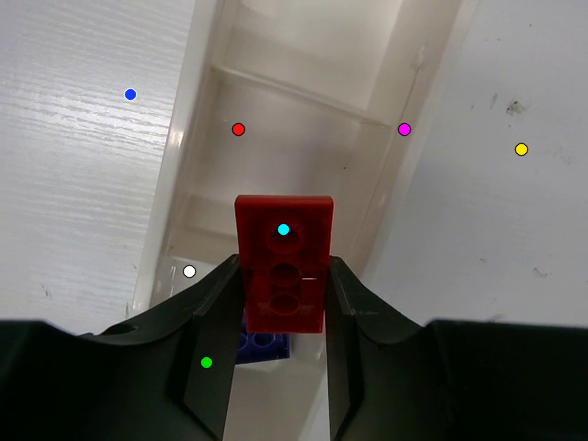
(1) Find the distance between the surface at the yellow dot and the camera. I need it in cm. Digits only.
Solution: 22.1
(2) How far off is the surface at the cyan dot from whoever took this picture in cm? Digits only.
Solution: 12.5
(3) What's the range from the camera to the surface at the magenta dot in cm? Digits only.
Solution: 15.4
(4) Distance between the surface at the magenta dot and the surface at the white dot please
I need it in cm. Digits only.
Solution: 13.9
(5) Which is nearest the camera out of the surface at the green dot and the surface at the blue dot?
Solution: surface at the green dot
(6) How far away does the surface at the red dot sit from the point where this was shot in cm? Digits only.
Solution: 19.1
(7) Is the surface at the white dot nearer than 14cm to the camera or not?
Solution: No
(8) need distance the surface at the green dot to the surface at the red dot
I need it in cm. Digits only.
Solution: 13.1
